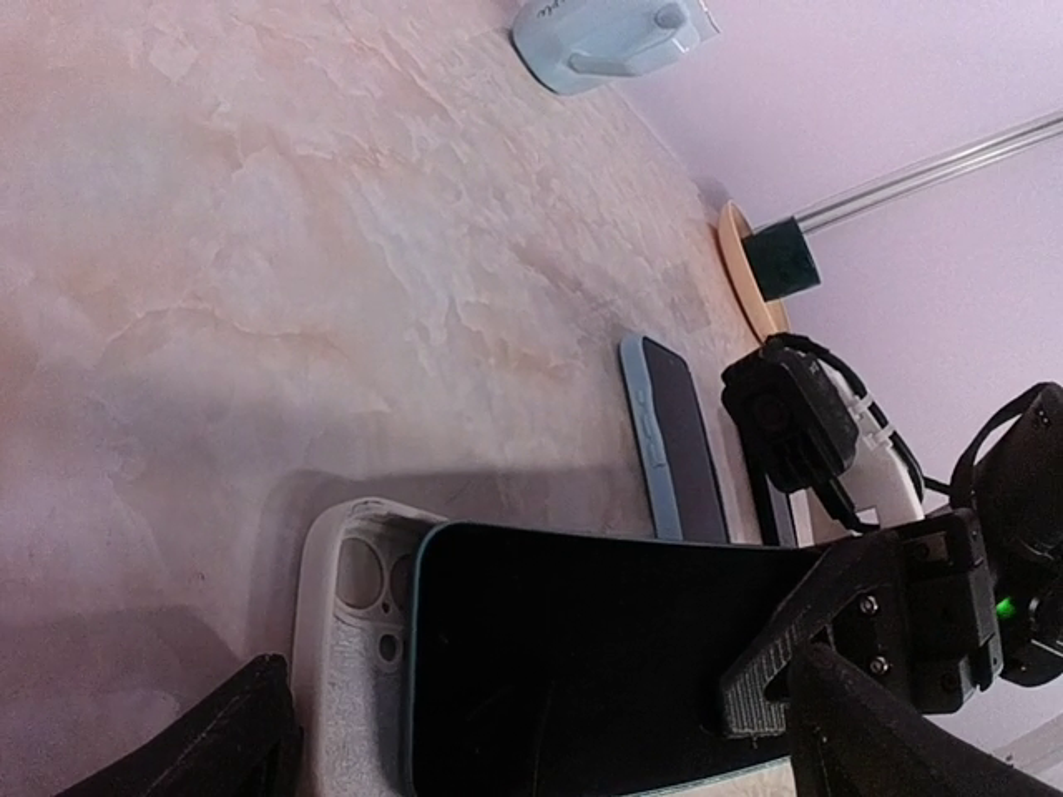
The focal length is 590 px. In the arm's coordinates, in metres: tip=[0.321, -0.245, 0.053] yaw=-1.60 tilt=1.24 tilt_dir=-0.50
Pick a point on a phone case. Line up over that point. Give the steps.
Phone case: at (349, 656)
Where the gripper would land: (407, 692)
Error right in the picture ≈ -0.012 m
Error up in the picture ≈ 0.007 m
Picture right, in the arm's axes = (cos(yaw), sin(yaw)) = (cos(-1.60), sin(-1.60)) = (-0.029, -1.000)
Picture up, in the arm's axes = (-sin(yaw), cos(yaw)) = (1.000, -0.029)
Move = error right × picture right + error up × picture up = -0.012 × (-0.029, -1.000) + 0.007 × (1.000, -0.029) = (0.007, 0.012) m
New position = tip + move = (0.321, -0.245) + (0.007, 0.012) = (0.328, -0.233) m
Distance to move = √(0.007² + 0.012²) = 0.014 m
Lined up before moving (within 0.02 m)? 0.014 < 0.02, so yes
